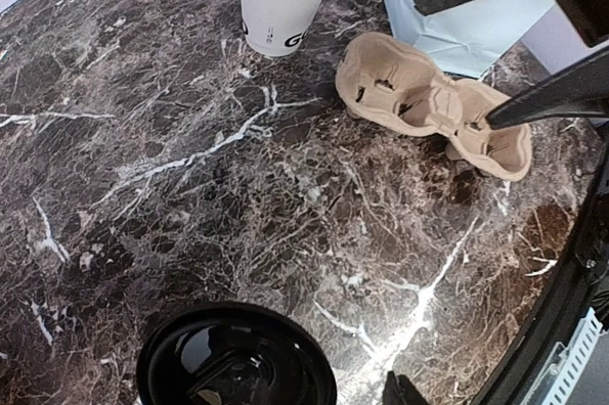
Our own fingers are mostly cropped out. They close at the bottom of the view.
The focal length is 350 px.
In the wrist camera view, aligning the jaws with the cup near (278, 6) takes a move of four centimetres to the left and thirteen centimetres up.
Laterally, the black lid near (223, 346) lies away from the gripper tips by five centimetres to the left.
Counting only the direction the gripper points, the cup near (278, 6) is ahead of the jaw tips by twenty-four centimetres.
